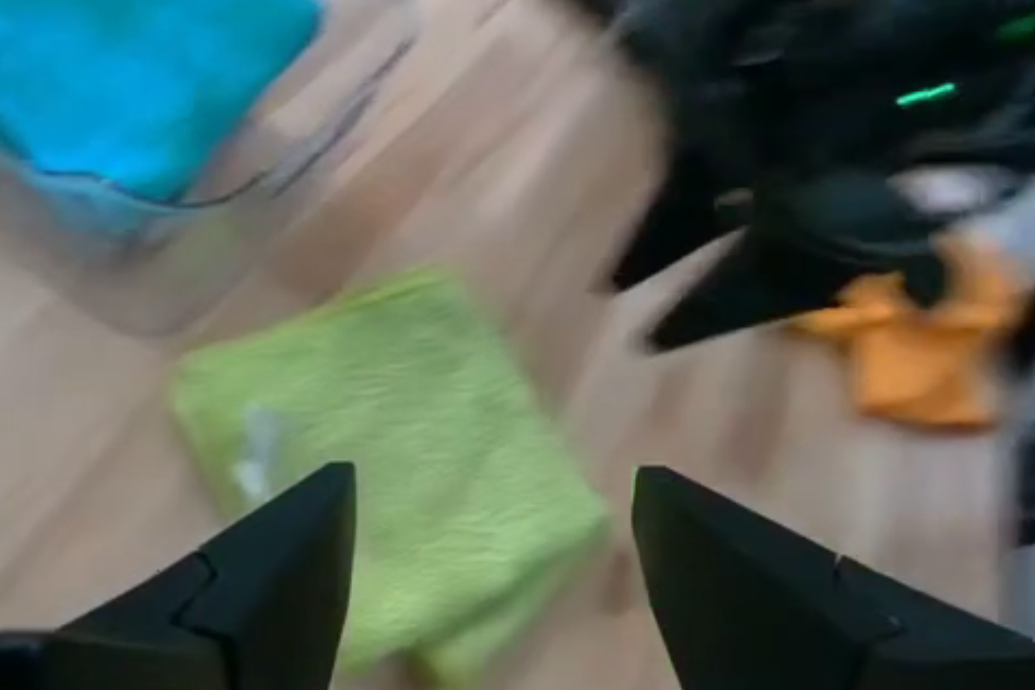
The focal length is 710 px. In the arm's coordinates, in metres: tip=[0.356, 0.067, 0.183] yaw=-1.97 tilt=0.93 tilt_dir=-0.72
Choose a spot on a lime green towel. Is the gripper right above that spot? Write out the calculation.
Lime green towel: at (383, 381)
Where the gripper would land: (273, 664)
Gap right in the picture ≈ 0.039 m
Gap up in the picture ≈ 0.132 m
Picture right, in the arm's axes = (cos(yaw), sin(yaw)) = (cos(-1.97), sin(-1.97)) = (-0.389, -0.921)
Picture up, in the arm's axes = (-sin(yaw), cos(yaw)) = (0.921, -0.389)
Move = gap right × picture right + gap up × picture up = 0.039 × (-0.389, -0.921) + 0.132 × (0.921, -0.389) = (0.106, -0.087) m
Goal = tip + move = (0.356, 0.067) + (0.106, -0.087) = (0.462, -0.020) m
Distance to move = √(0.106² + (-0.087)²) = 0.137 m
Lined up (within 0.02 m)? 0.137 ≥ 0.02, so no
